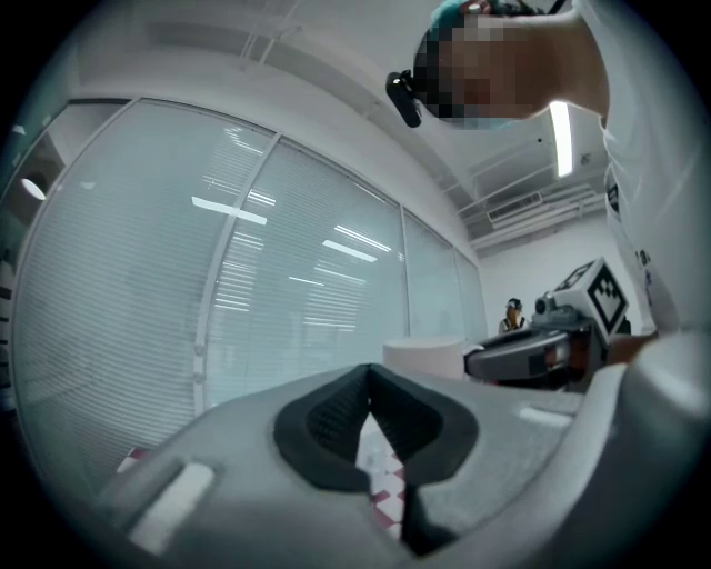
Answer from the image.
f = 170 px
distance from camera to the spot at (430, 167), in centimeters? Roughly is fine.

approximately 230 cm

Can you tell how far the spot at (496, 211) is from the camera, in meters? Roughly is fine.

approximately 2.54 m

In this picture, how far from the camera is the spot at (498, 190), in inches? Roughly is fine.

approximately 86 in

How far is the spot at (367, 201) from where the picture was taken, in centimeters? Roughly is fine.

approximately 125 cm

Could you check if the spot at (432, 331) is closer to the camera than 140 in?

yes

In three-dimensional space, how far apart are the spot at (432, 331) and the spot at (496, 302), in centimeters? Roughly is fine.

approximately 223 cm

